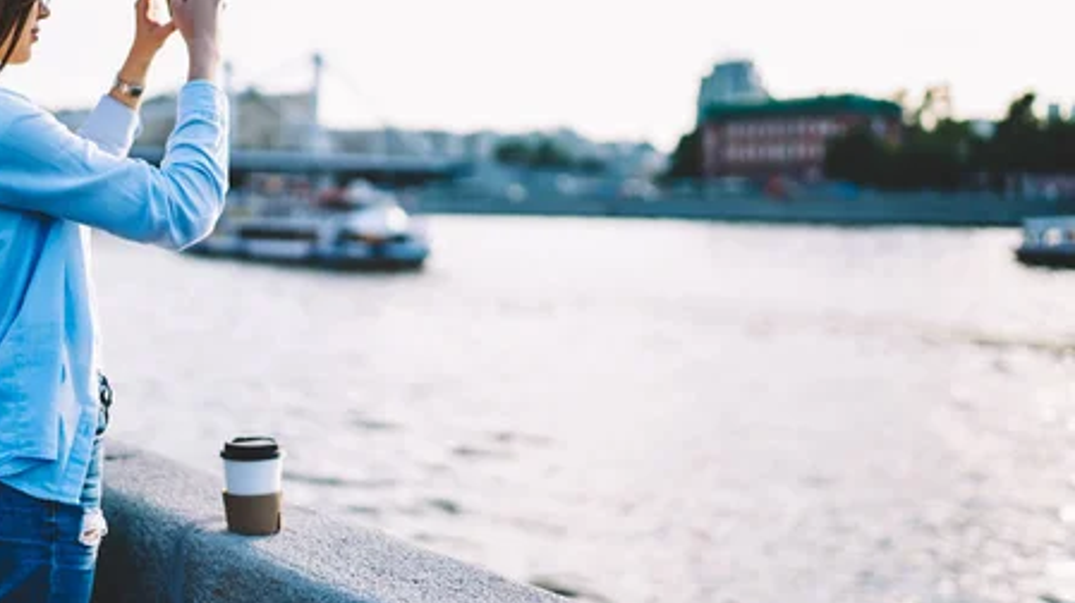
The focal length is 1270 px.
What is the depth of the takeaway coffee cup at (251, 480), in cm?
191.6
